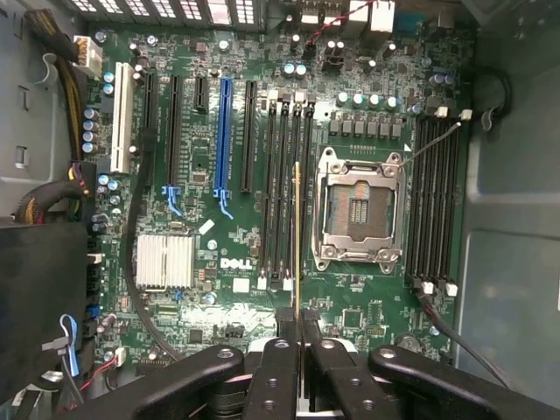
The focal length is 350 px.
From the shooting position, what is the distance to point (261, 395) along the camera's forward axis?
0.08 m

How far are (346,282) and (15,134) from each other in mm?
262

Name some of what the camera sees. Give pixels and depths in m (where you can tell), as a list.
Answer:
- silver finned heatsink (164, 260): 0.282 m
- green motherboard (218, 262): 0.290 m
- thick black cable (129, 266)
- square silver processor socket (358, 205): 0.289 m
- ram (297, 236)

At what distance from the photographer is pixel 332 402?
0.09 m

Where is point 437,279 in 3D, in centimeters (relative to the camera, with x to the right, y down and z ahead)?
(13.0, 5.4, 28.3)

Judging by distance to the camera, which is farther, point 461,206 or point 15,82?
point 461,206

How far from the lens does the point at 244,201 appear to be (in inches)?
11.35

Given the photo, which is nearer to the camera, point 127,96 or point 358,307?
point 127,96

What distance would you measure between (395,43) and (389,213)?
14.4cm

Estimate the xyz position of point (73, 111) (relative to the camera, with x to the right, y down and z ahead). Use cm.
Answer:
(-16.1, -8.1, 26.7)

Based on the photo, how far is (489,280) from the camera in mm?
260

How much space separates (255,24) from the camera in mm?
272

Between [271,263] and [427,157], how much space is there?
6.20 inches

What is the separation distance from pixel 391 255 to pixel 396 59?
165mm

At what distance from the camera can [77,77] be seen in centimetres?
26.3

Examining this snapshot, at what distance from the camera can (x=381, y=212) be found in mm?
290

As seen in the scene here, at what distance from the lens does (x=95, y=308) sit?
284mm

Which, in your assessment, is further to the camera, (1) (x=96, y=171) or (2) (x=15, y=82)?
(1) (x=96, y=171)
